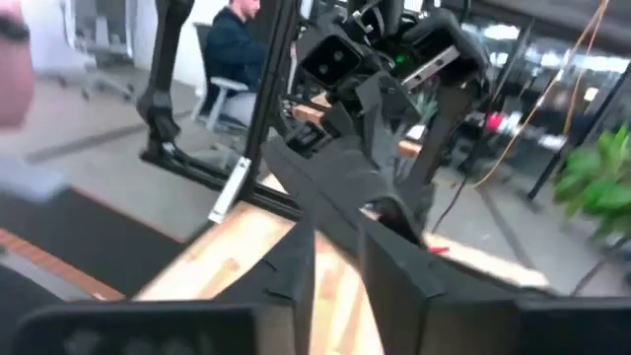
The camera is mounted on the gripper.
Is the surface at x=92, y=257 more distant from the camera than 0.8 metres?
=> Yep.
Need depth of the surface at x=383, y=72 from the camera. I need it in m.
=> It's 0.250 metres away.
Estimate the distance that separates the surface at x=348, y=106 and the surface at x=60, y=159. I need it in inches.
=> About 101.8 inches apart.
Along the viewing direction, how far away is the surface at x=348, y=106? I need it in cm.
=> About 27.9 centimetres from the camera.
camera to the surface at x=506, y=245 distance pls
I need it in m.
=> About 2.922 metres.
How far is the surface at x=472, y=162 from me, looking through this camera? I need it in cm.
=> It's roughly 433.4 centimetres from the lens.
